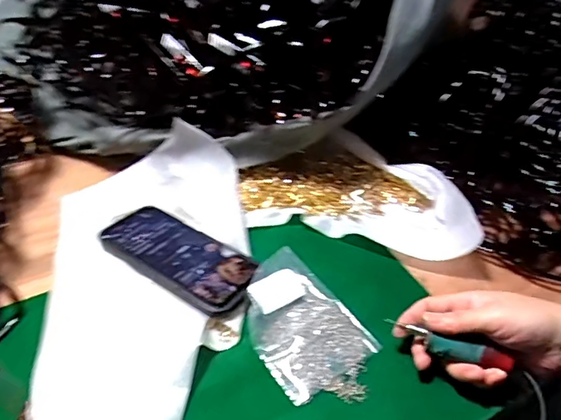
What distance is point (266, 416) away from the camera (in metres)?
0.378

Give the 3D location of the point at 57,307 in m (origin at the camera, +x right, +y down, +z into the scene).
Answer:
(-0.202, 0.089, 0.429)

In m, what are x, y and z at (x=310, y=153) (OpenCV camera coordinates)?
(0.038, -0.073, 0.621)

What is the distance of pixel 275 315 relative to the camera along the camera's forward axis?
43.6 centimetres

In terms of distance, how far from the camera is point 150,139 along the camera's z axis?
55.3 centimetres

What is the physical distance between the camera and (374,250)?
1.693 ft

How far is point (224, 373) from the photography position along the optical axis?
401mm

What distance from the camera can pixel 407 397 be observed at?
40.0cm

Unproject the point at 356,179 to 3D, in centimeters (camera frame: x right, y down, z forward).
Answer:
(9.4, -3.8, 60.1)

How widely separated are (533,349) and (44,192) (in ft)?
1.700

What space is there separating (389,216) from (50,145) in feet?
1.422

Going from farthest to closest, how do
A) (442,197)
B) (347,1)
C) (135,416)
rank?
(347,1)
(442,197)
(135,416)

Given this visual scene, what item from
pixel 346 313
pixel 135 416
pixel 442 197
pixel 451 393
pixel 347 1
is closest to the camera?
pixel 135 416

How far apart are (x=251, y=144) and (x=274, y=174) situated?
0.166 feet

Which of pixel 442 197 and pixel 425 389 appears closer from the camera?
pixel 425 389

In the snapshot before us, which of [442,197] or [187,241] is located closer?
[187,241]

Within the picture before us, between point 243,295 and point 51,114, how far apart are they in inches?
15.17

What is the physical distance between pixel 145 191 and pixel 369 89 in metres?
0.282

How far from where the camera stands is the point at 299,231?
52.5 cm

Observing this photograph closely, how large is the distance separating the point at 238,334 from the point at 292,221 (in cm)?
15.8

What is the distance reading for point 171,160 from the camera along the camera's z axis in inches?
21.34

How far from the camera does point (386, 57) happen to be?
530mm
